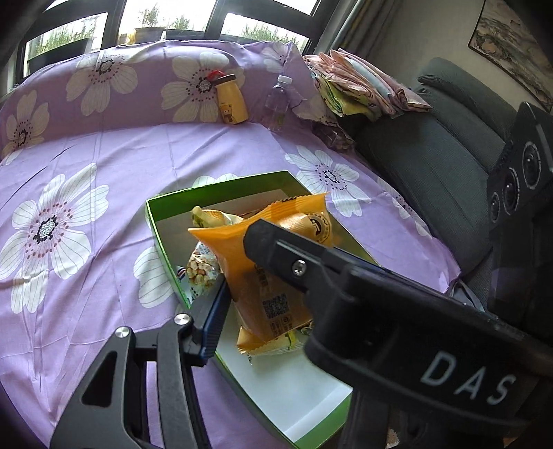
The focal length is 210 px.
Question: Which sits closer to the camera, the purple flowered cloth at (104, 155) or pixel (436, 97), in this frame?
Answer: The closer one is the purple flowered cloth at (104, 155).

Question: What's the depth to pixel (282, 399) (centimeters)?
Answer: Roughly 15.6 centimeters.

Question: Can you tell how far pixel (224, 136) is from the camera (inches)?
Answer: Looks like 17.0 inches.

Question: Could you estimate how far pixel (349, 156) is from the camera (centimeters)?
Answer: The camera is 63.8 centimeters from pixel (349, 156).

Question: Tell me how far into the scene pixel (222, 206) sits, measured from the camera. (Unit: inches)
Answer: 10.4 inches.

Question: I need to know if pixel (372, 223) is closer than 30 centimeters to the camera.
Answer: No.

